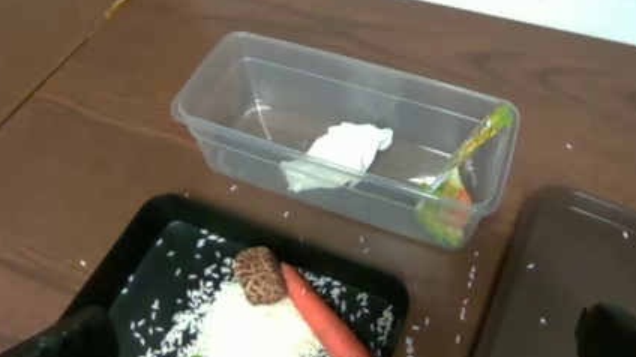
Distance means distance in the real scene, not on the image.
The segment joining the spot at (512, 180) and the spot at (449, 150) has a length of 2.9 in.
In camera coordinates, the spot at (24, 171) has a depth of 22.4 in.
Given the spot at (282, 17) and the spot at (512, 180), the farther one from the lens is the spot at (282, 17).
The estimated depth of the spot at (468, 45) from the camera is 25.1 in.
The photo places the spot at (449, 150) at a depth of 20.8 in.
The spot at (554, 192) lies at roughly 19.6 in from the camera.
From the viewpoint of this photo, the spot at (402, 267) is 18.5 in away.
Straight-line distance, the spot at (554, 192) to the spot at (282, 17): 17.1 in.
